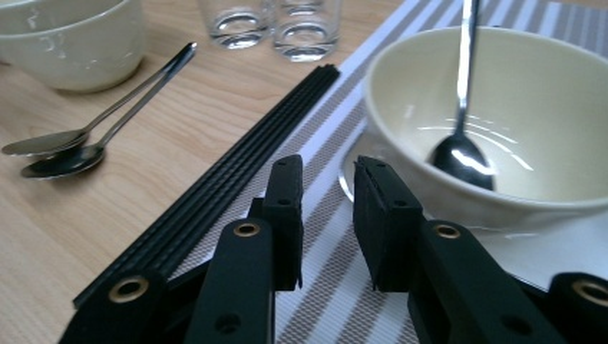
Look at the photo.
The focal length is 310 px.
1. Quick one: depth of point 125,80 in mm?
about 281mm
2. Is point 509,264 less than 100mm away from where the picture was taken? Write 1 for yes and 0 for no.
0
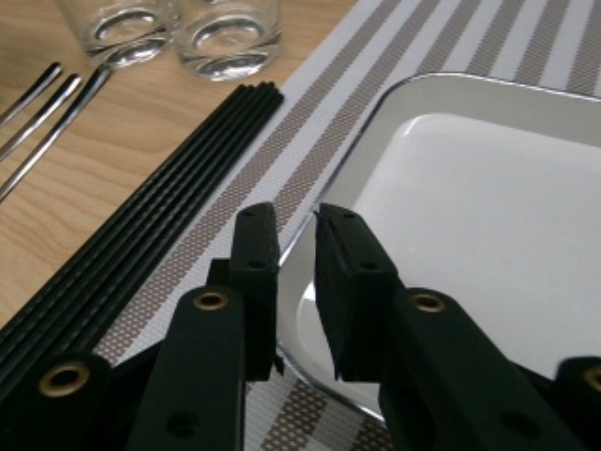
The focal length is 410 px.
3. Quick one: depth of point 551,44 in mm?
about 228mm
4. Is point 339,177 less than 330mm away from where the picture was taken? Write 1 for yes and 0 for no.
1
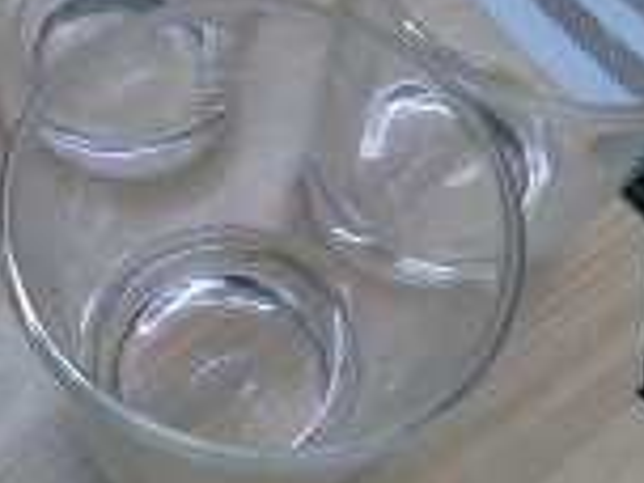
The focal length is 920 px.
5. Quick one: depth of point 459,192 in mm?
about 155mm
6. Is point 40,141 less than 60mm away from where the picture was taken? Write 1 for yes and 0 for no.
0
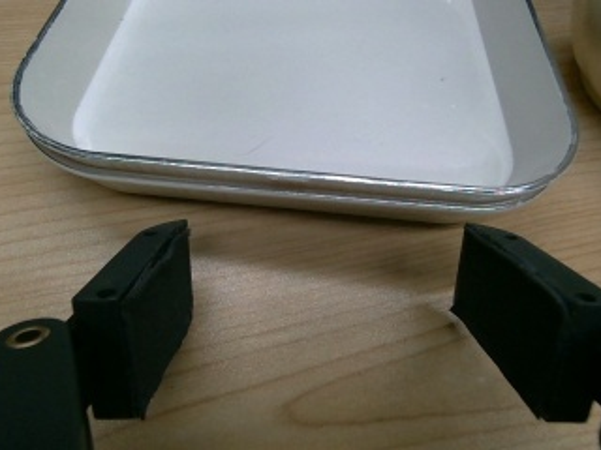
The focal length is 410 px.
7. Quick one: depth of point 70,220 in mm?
about 114mm
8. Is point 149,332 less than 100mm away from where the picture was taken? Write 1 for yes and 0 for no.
1
